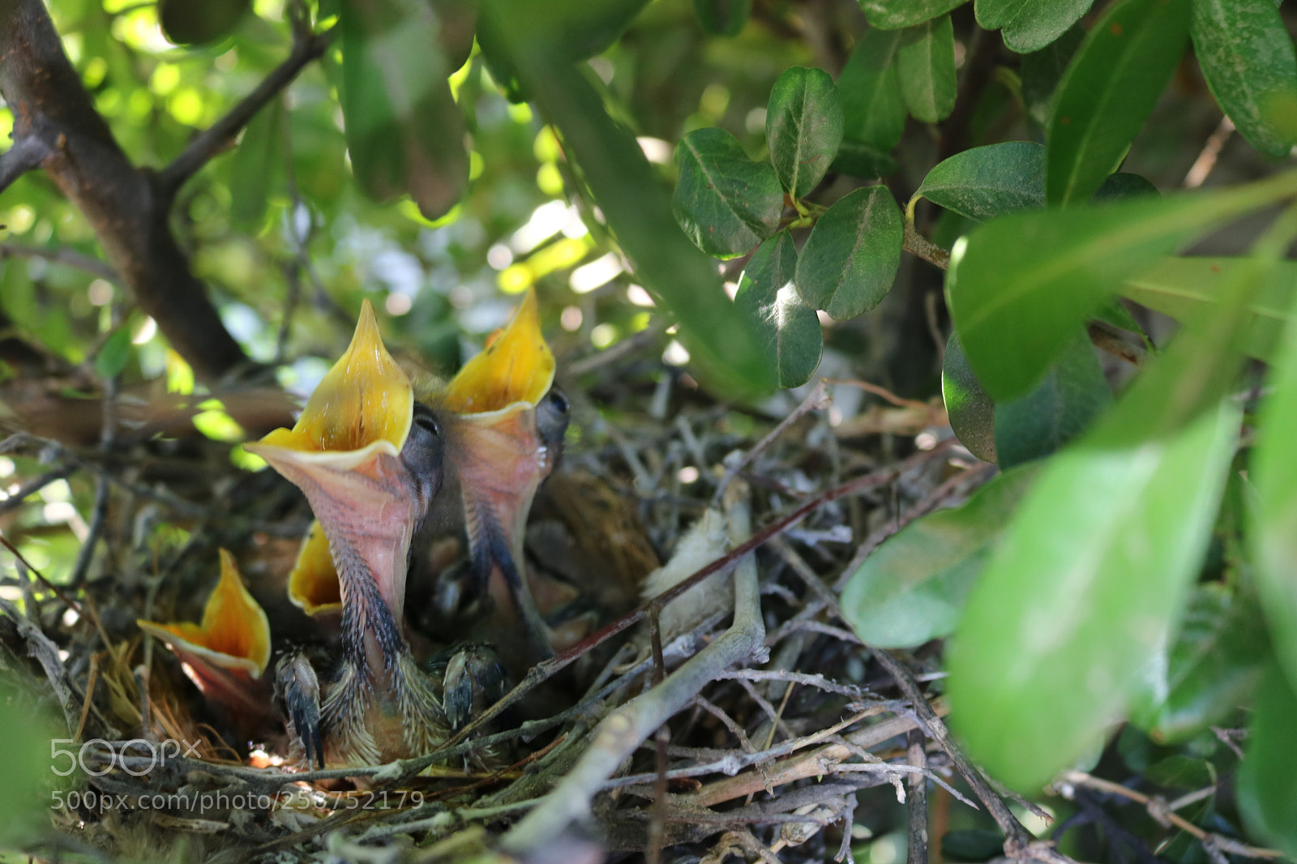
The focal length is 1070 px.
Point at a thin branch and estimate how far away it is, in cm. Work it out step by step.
Pixel: (650, 707)
Endpoints: (528, 850), (756, 572)
Size in pixels = √((756 − 528)² + (850 − 572)²) = 360 px
True size ≈ 4.8 cm
Depth = focal length × true size / size in pixels = 1070 × 4.8 / 360 = 14.3 cm
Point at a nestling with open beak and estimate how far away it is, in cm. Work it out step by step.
Pixel: (369, 550)
Endpoints: (365, 305), (369, 760)
Size in pixels = √((369 − 365)² + (760 − 305)²) = 455 px
True size ≈ 8.8 cm
Depth = focal length × true size / size in pixels = 1070 × 8.8 / 455 = 20.7 cm
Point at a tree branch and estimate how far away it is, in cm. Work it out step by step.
Pixel: (239, 114)
Endpoints: (160, 192), (328, 32)
Size in pixels = √((328 − 160)² + (192 − 32)²) = 232 px
True size ≈ 5.0 cm
Depth = focal length × true size / size in pixels = 1070 × 5.0 / 232 = 23.1 cm
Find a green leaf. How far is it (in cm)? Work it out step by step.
Pixel: (1082, 597)
Endpoints: (981, 763), (1225, 402)
Size in pixels = √((1225 − 981)² + (763 − 402)²) = 436 px
True size ≈ 4.5 cm
Depth = focal length × true size / size in pixels = 1070 × 4.5 / 436 = 11.0 cm
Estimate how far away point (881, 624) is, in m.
0.13
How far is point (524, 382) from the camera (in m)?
0.23
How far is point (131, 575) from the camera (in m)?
0.26
